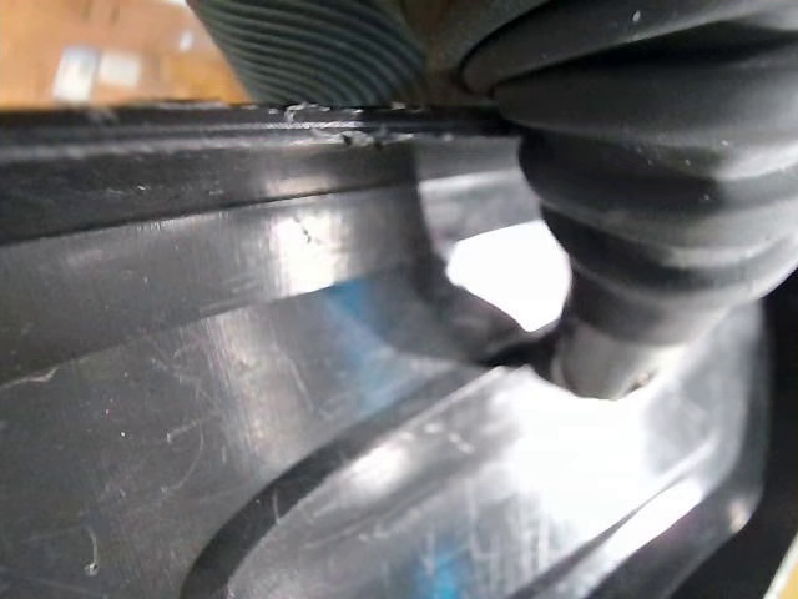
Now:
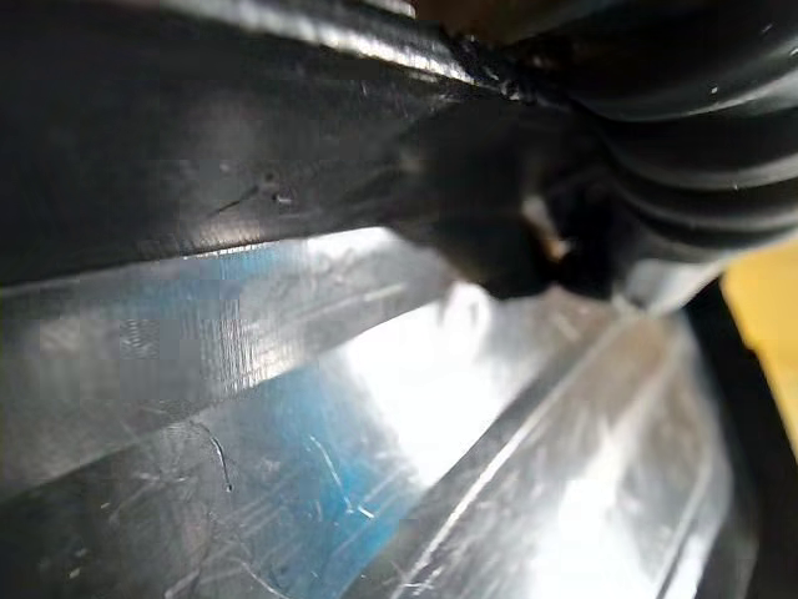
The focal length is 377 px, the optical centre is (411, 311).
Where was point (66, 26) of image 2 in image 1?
on the gripper
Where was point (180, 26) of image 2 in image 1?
on the gripper
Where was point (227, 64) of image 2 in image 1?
on the gripper
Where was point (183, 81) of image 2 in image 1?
on the gripper
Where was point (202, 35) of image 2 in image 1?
on the gripper
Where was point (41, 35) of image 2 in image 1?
on the gripper
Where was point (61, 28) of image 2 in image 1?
on the gripper
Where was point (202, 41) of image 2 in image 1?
on the gripper
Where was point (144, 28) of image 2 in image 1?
on the gripper
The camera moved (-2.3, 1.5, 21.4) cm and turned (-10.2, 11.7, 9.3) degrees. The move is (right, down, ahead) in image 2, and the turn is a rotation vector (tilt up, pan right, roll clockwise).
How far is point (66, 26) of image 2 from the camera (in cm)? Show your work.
In image 1: it moves with the camera, so can't triangulate
Estimated depth ≈ 4.2 cm
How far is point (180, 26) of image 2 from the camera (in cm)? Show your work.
In image 1: it moves with the camera, so can't triangulate
Estimated depth ≈ 4.8 cm
